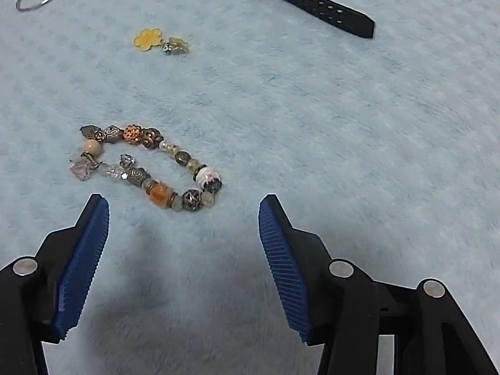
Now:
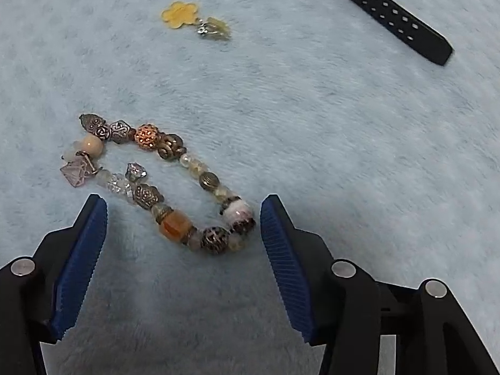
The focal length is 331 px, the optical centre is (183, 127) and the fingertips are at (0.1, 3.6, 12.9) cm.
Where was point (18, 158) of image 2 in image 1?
[35, 168]
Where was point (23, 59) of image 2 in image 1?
[28, 93]
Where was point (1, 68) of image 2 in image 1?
[11, 103]
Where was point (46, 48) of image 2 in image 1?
[46, 82]
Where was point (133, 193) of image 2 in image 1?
[127, 176]
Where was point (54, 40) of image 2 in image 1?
[51, 74]
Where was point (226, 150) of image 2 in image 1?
[194, 133]
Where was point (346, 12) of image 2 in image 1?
[283, 12]
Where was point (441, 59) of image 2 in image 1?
[368, 33]
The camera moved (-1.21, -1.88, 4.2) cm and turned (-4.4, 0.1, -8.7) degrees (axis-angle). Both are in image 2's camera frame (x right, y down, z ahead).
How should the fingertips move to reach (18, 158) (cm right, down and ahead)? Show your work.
In image 1: (35, 168)
Lens distortion: large, but it mostly cancels out here
Corrected for the turn = (35, 168) rotated by (4.4, -0.1, 8.7) degrees = (32, 120)
Parallax in y = 120 - 158 = -38 px
Pixels from centre = 120 - 127 = -7 px
Depth = (focal length · move down - pixels from centre · move ahead) / parallax = (331 · (-1.88) - (-7) · 4.2) / (-38) = (-622.28 - (-29.4)) / (-38) = -592.88 / (-38) = 15.6 cm
Right of the camera ≈ -8.6 cm
Down from the camera ≈ 1.6 cm
From the fingertips = (right, down, depth) - fingertips = (-8.6, 1.6, 15.6) - (0.1, 3.6, 12.9) = (-8.7, -2.0, 2.7) cm
Between the fingers? no
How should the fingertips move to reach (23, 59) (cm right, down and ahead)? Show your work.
In image 1: (28, 93)
Lens distortion: large, but it mostly cancels out here
Corrected for the turn = (28, 93) rotated by (4.4, -0.1, 8.7) degrees = (34, 44)
Parallax in y = 44 - 59 = -15 px
Pixels from centre = 44 - 127 = -83 px
Depth = (focal length · move down - pixels from centre · move ahead) / parallax = (331 · (-1.88) - (-83) · 4.2) / (-15) = (-622.28 - (-348.6)) / (-15) = -273.68 / (-15) = 18.2 cm
Right of the camera ≈ -9.8 cm
Down from the camera ≈ -4.2 cm
From the fingertips = (right, down, depth) - fingertips = (-9.8, -4.2, 18.2) - (0.1, 3.6, 12.9) = (-9.9, -7.8, 5.3) cm
Between the fingers? no
